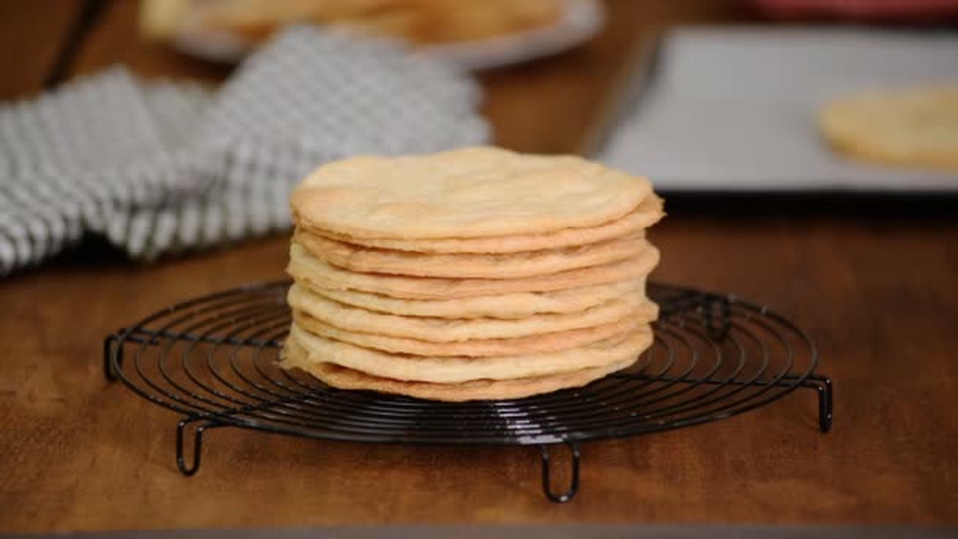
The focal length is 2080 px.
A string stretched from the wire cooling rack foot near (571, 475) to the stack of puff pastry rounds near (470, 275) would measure 97 millimetres.
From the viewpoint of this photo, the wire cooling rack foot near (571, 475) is 883 millimetres away.
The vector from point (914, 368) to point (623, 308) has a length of 187 millimetres.
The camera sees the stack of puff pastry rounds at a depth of 863 millimetres.
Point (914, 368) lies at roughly 1009 millimetres from the camera.
